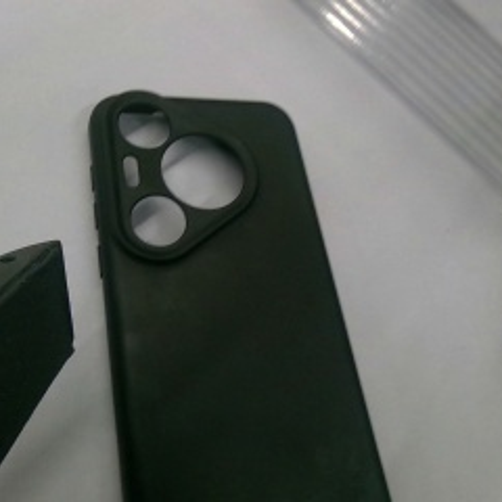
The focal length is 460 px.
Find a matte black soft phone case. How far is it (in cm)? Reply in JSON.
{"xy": [245, 423], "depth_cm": 13.2}
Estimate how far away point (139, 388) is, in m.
0.13
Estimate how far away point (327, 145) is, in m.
0.19
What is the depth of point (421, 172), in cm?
20.4
